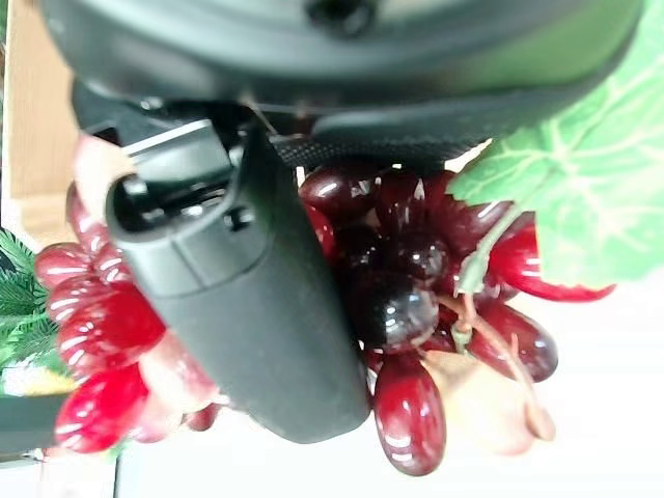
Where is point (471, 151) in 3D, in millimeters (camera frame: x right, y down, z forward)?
(40, -30, 88)

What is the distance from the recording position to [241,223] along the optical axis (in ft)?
0.170

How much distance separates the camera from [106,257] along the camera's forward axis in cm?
8.8

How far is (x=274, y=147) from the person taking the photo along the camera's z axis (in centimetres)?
6.6

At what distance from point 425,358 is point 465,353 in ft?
0.046

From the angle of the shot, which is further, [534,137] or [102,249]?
[102,249]

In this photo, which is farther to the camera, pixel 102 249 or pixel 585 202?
pixel 102 249

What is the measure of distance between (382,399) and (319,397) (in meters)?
0.022

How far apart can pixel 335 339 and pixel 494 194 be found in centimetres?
5.2

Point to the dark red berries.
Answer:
(399, 311)

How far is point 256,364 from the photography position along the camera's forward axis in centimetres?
6.8

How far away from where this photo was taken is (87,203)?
8.0 centimetres

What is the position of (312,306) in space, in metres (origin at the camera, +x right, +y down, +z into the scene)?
(-0.004, 0.010, 0.067)

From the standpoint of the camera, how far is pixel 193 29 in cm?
3.7

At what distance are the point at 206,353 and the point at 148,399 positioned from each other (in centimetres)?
5.5

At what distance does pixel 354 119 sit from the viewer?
0.054 m

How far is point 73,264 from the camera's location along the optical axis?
10.1 cm
